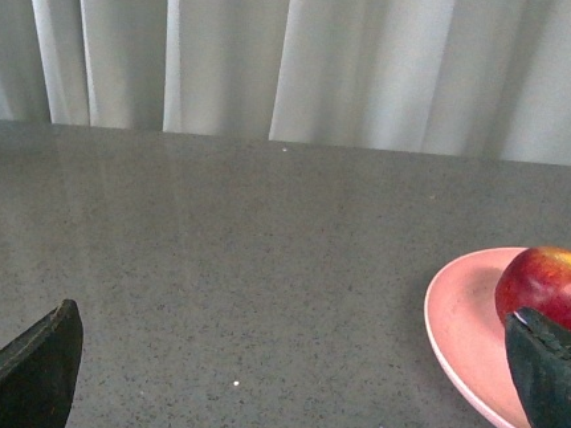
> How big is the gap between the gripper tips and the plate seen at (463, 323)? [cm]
Estimated at 38.0 cm.
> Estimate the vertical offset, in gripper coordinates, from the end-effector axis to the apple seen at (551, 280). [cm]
Shift 16.7 cm down.
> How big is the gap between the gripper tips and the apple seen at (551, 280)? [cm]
Estimated at 36.1 cm.
